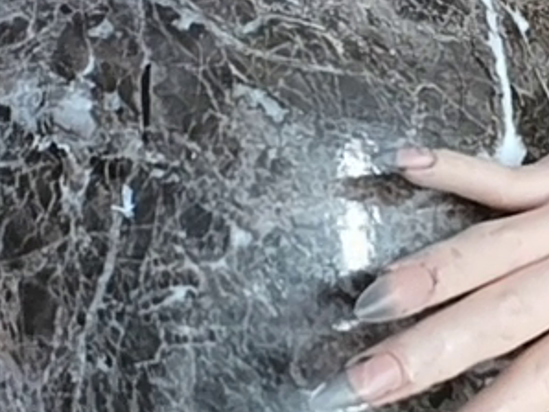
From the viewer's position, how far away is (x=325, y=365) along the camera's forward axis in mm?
157

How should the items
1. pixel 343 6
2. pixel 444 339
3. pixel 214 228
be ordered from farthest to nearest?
pixel 343 6 > pixel 214 228 > pixel 444 339

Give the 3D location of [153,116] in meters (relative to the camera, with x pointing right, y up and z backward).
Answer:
(-0.031, 0.022, -0.158)

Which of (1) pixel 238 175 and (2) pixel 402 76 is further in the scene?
(2) pixel 402 76

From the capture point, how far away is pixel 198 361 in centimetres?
14.7

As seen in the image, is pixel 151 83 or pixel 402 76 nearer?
pixel 151 83

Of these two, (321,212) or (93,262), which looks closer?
(93,262)

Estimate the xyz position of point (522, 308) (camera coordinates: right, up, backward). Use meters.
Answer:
(0.061, -0.026, -0.148)

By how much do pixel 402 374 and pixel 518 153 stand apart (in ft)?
0.328

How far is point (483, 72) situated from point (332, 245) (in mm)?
84

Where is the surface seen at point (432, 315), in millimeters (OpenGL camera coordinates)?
(36, -26, -143)

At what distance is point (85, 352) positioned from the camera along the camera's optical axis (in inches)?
5.48

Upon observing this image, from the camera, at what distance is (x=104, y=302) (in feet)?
0.471

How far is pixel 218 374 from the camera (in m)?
0.148

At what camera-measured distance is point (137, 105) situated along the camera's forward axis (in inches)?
6.20

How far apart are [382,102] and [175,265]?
0.078m

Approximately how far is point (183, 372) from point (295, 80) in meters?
0.084

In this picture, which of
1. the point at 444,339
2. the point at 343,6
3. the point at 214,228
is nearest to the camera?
the point at 444,339

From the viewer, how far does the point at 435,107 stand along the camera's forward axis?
0.618 ft

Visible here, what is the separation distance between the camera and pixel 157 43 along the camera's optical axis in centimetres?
16.4

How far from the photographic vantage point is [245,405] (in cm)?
14.8

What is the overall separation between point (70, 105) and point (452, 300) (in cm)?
10.5

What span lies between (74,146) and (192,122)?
0.031 m
